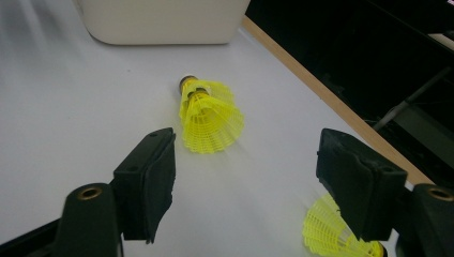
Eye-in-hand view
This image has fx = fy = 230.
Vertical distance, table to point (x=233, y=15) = 6.2 centimetres
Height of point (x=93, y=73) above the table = 0.0 centimetres
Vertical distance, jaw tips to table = 11.9 centimetres
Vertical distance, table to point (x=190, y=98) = 3.3 centimetres
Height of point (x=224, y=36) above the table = 2.3 centimetres
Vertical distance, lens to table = 19.8 centimetres
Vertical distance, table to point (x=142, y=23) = 3.8 centimetres
